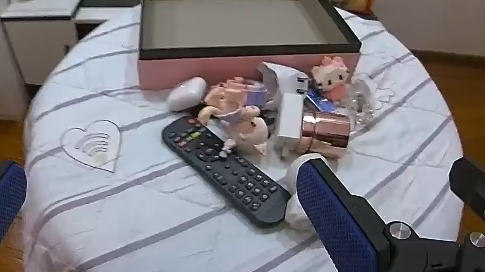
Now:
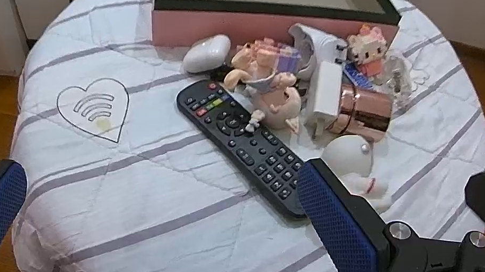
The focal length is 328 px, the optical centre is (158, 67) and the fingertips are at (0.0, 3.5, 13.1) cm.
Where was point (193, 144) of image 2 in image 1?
[176, 170]
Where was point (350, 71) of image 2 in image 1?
[315, 98]
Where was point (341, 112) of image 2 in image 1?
[303, 135]
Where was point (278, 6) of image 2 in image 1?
[247, 48]
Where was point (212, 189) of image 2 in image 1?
[193, 206]
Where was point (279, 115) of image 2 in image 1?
[248, 141]
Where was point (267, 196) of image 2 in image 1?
[241, 209]
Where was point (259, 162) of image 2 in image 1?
[232, 181]
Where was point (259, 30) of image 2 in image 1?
[231, 70]
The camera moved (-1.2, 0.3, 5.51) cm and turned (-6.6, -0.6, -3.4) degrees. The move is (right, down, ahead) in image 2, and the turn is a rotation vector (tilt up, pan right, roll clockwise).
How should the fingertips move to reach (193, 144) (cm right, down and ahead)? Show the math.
Match in image 1: (176, 170)
Lens distortion: small
With the camera's turn undone = (176, 170) rotated by (6.6, 0.6, 3.4) degrees = (174, 131)
Shift in x = 174 - 193 = -19 px
Pixels from centre = 174 - 158 = 16 px
Depth = (focal length * move right - pixels from centre * move ahead) / shift = (328 * (-1.2) - 16 * 5.51) / (-19) = (-393.6 - 88.16) / (-19) = -481.76 / (-19) = 25.4 cm
Right of the camera ≈ 2.8 cm
Down from the camera ≈ 6.1 cm
Offset = (right, down, depth) - fingertips = (2.8, 6.1, 25.4) - (0.0, 3.5, 13.1) = (2.8, 2.6, 12.3) cm
Between the fingers? no
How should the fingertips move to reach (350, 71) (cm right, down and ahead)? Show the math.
Match in image 1: (315, 98)
Lens distortion: too large to triangulate
Depth ≈ 29.7 cm
Right of the camera ≈ 19.8 cm
Down from the camera ≈ 0.4 cm
Offset = (right, down, depth) - fingertips = (19.8, 0.4, 29.7) - (0.0, 3.5, 13.1) = (19.8, -3.1, 16.6) cm
Between the fingers? no
